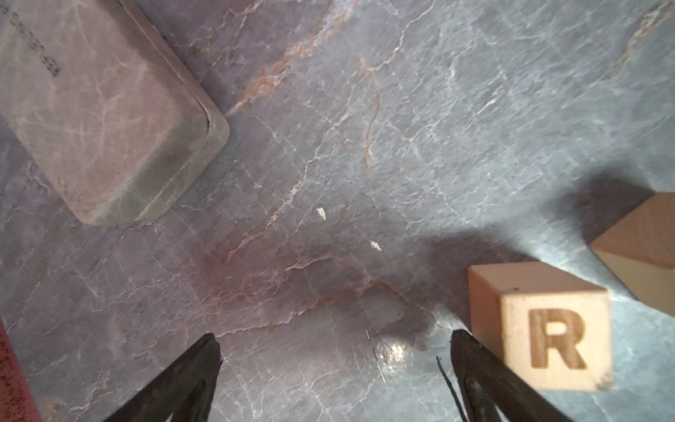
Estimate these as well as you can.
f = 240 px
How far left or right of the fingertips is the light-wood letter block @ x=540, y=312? 63 millimeters to the right, approximately.
